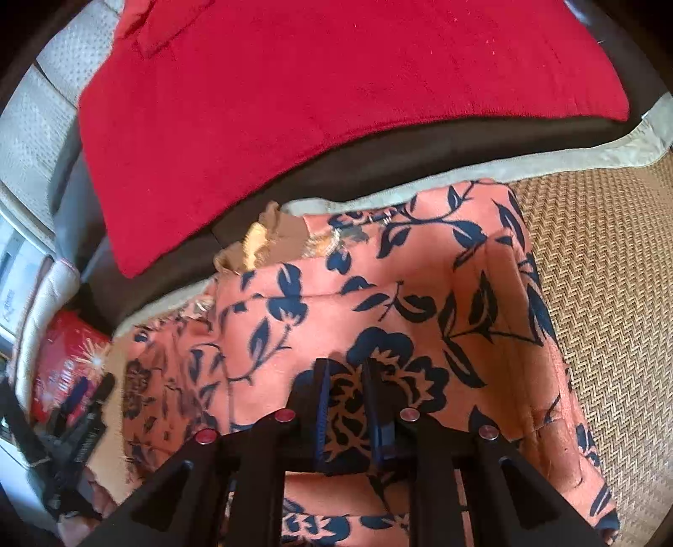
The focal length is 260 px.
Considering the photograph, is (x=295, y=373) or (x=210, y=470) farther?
(x=295, y=373)

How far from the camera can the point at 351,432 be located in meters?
0.110

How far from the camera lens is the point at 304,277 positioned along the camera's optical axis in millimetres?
169

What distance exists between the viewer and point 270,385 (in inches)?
5.50

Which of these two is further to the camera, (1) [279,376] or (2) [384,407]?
(1) [279,376]

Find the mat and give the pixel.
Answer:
(597, 274)

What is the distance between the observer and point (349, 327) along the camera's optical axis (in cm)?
14.0

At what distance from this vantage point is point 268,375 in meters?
0.143

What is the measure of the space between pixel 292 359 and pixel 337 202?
16.7 cm

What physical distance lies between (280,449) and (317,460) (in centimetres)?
1.2

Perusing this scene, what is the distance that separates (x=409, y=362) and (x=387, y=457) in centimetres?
6.0

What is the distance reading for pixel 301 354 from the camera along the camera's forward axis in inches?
5.62

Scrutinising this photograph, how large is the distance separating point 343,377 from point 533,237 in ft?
0.533

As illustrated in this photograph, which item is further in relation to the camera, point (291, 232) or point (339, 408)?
point (291, 232)

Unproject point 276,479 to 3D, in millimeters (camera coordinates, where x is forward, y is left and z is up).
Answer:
(54, 15, -50)

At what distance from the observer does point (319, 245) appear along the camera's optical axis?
0.209 meters

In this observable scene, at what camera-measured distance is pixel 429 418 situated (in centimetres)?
7.5

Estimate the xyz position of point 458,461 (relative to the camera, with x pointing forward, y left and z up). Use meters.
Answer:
(0.060, -0.038, -0.053)
